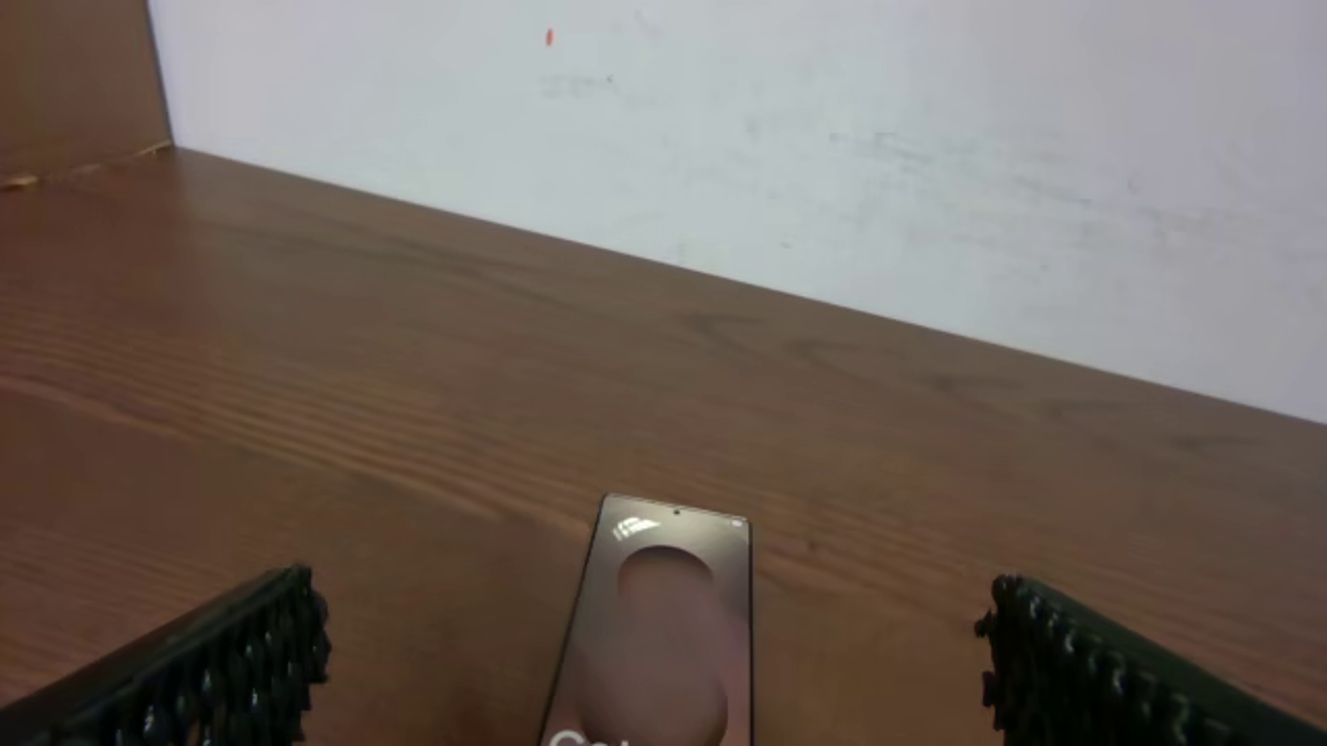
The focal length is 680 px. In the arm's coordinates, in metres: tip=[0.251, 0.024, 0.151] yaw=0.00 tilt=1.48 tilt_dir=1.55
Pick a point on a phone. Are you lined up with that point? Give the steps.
Phone: pixel (652, 684)
Going straight down, the gripper lands: below the image
Error right in the image ≈ 0.026 m
Error up in the image ≈ 0.095 m
Image right, in the arm's axes = (cos(yaw), sin(yaw)) = (cos(0.00), sin(0.00)) = (1.000, 0.000)
Image up, in the arm's axes = (-sin(yaw), cos(yaw)) = (0.000, 1.000)
Move = error right × image right + error up × image up = 0.026 × (1.000, 0.000) + 0.095 × (0.000, 1.000) = (0.026, 0.095) m
Target = tip + move = (0.251, 0.024) + (0.026, 0.095) = (0.277, 0.119) m
Length of the move = √(0.026² + 0.095²) = 0.098 m
Lined up (within 0.02 m)? 0.098 ≥ 0.02, so no
